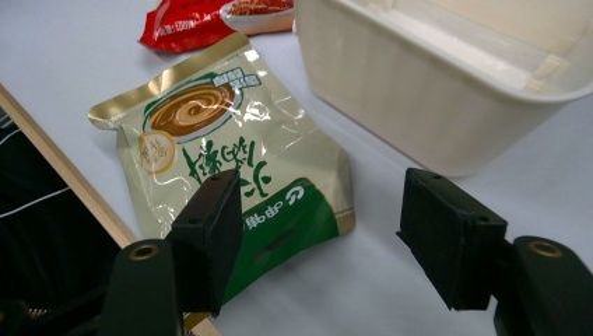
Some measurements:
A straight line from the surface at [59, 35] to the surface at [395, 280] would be 35.7 centimeters long.
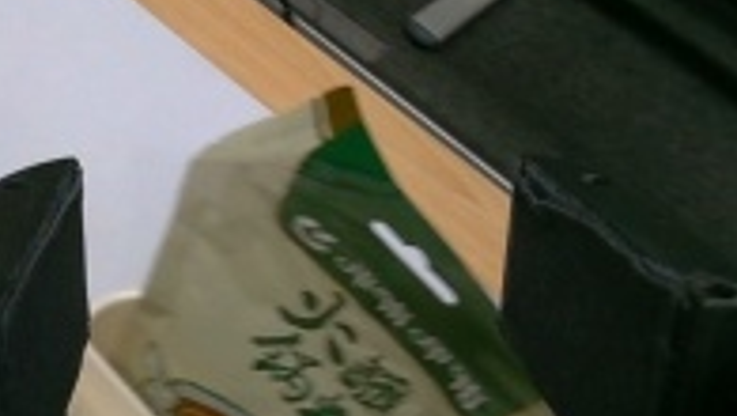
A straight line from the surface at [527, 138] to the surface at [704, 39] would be 57.7 centimeters long.
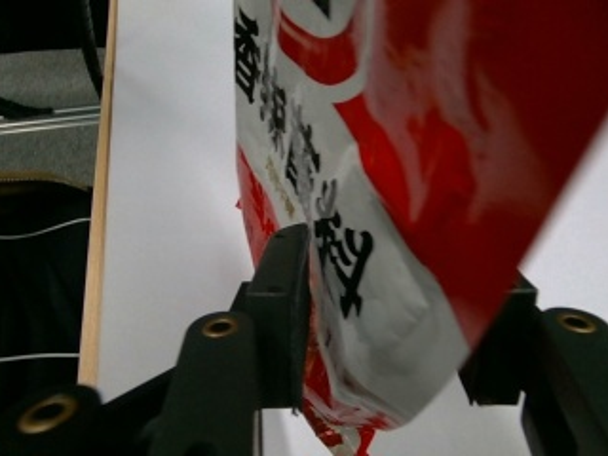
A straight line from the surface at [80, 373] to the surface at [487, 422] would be 20.2 centimeters long.
